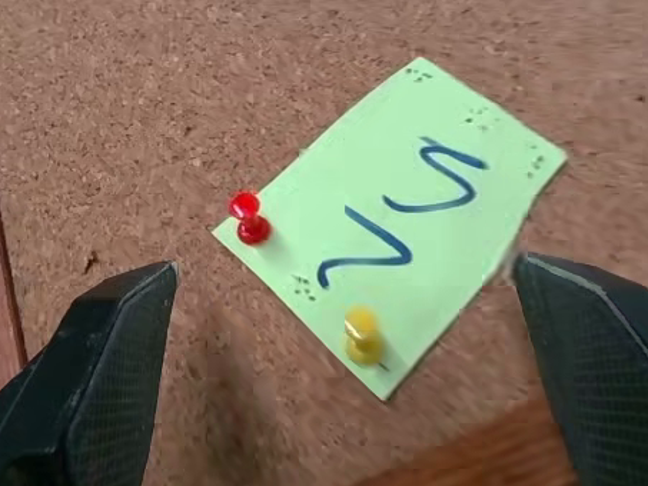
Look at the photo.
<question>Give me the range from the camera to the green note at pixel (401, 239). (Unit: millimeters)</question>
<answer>132</answer>
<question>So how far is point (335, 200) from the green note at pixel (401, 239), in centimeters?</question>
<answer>1.8</answer>
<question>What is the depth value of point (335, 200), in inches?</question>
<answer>5.3</answer>
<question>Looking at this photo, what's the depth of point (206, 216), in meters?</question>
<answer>0.131</answer>
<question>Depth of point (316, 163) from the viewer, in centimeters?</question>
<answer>14.0</answer>
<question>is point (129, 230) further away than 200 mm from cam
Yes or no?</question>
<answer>No</answer>
